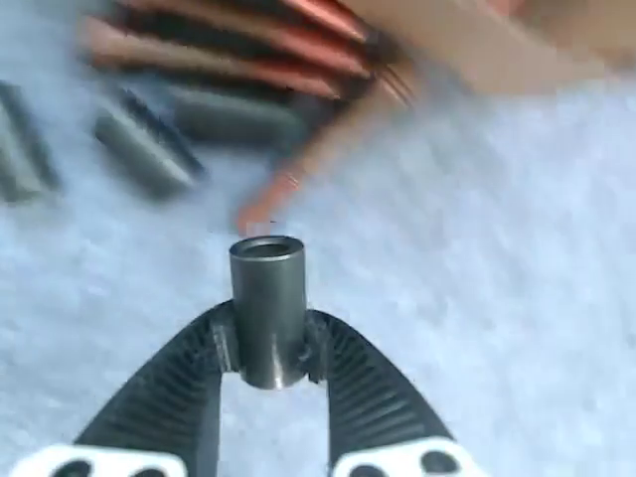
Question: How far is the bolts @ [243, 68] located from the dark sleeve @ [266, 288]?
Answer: about 0.067 m

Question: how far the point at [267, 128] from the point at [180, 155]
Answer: about 0.029 m

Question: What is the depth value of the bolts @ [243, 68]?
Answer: about 0.133 m

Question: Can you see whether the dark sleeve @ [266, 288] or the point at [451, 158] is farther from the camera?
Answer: the point at [451, 158]

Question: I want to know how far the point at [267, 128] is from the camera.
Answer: about 0.141 m

